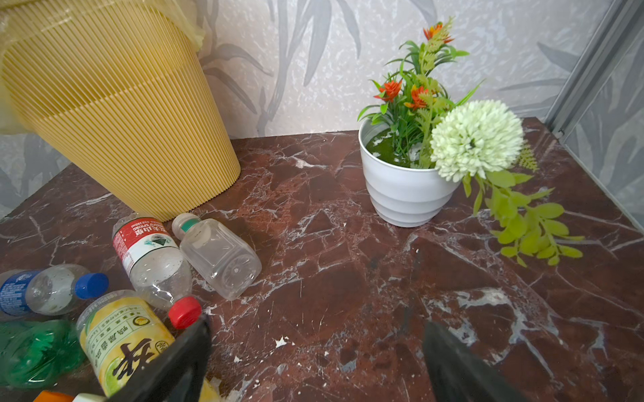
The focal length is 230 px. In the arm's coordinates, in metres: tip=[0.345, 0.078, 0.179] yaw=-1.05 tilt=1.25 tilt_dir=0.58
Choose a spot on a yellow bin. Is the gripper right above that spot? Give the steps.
Yellow bin: pixel (104, 85)
Going straight down, the gripper lands at: (343, 392)
Offset right in the image ≈ -0.230 m
Offset up in the image ≈ 0.242 m
Image right, in the arm's axes = (cos(yaw), sin(yaw)) = (cos(-1.05), sin(-1.05)) = (0.498, -0.867)
Image up, in the arm's axes = (-sin(yaw), cos(yaw)) = (0.867, 0.498)
Move = offset right × image right + offset up × image up = -0.230 × (0.498, -0.867) + 0.242 × (0.867, 0.498) = (0.095, 0.320) m
New position = tip + move = (0.345, 0.078) + (0.095, 0.320) = (0.440, 0.398) m
Distance to move = √(0.095² + 0.320²) = 0.334 m
Lined up (within 0.02 m)? 0.334 ≥ 0.02, so no
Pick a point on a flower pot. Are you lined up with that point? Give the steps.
Flower pot: pixel (410, 194)
Going straight down, the gripper lands at: (343, 392)
Offset right in the image ≈ 0.095 m
Offset up in the image ≈ 0.150 m
Image right, in the arm's axes = (cos(yaw), sin(yaw)) = (cos(-1.05), sin(-1.05)) = (0.498, -0.867)
Image up, in the arm's axes = (-sin(yaw), cos(yaw)) = (0.867, 0.498)
Move = offset right × image right + offset up × image up = 0.095 × (0.498, -0.867) + 0.150 × (0.867, 0.498) = (0.177, -0.008) m
New position = tip + move = (0.345, 0.078) + (0.177, -0.008) = (0.522, 0.070) m
Distance to move = √(0.177² + (-0.008)²) = 0.177 m
Lined up (within 0.02 m)? 0.177 ≥ 0.02, so no
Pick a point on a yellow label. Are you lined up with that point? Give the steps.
Yellow label: pixel (126, 335)
Going straight down, the gripper lands at: (343, 392)
Offset right in the image ≈ -0.205 m
Offset up in the image ≈ 0.040 m
Image right, in the arm's axes = (cos(yaw), sin(yaw)) = (cos(-1.05), sin(-1.05)) = (0.498, -0.867)
Image up, in the arm's axes = (-sin(yaw), cos(yaw)) = (0.867, 0.498)
Move = offset right × image right + offset up × image up = -0.205 × (0.498, -0.867) + 0.040 × (0.867, 0.498) = (-0.067, 0.198) m
New position = tip + move = (0.345, 0.078) + (-0.067, 0.198) = (0.278, 0.276) m
Distance to move = √((-0.067)² + 0.198²) = 0.209 m
Lined up (within 0.02 m)? 0.209 ≥ 0.02, so no
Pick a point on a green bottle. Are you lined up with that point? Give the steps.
Green bottle: pixel (52, 344)
Going straight down, the gripper lands at: (343, 392)
Offset right in the image ≈ -0.310 m
Offset up in the image ≈ 0.042 m
Image right, in the arm's axes = (cos(yaw), sin(yaw)) = (cos(-1.05), sin(-1.05)) = (0.498, -0.867)
Image up, in the arm's axes = (-sin(yaw), cos(yaw)) = (0.867, 0.498)
Move = offset right × image right + offset up × image up = -0.310 × (0.498, -0.867) + 0.042 × (0.867, 0.498) = (-0.118, 0.290) m
New position = tip + move = (0.345, 0.078) + (-0.118, 0.290) = (0.227, 0.368) m
Distance to move = √((-0.118)² + 0.290²) = 0.313 m
Lined up (within 0.02 m)? 0.313 ≥ 0.02, so no
